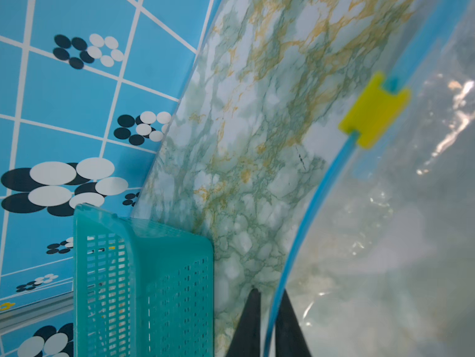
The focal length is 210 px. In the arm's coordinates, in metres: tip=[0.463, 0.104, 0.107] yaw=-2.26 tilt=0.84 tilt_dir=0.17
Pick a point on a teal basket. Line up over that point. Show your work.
Teal basket: at (144, 265)
Spot straight below the gripper: (338, 254)
Gap right in the image ≈ -0.127 m
Gap up in the image ≈ -0.011 m
Image right, in the arm's axes = (cos(yaw), sin(yaw)) = (cos(-2.26), sin(-2.26)) = (-0.636, -0.772)
Image up, in the arm's axes = (-sin(yaw), cos(yaw)) = (0.772, -0.636)
Move = gap right × image right + gap up × image up = -0.127 × (-0.636, -0.772) + (-0.011) × (0.772, -0.636) = (0.072, 0.105) m
New position = tip + move = (0.463, 0.104) + (0.072, 0.105) = (0.535, 0.209) m
Distance to move = √(0.072² + 0.105²) = 0.127 m
Lined up before moving (within 0.02 m)? 0.127 ≥ 0.02, so no
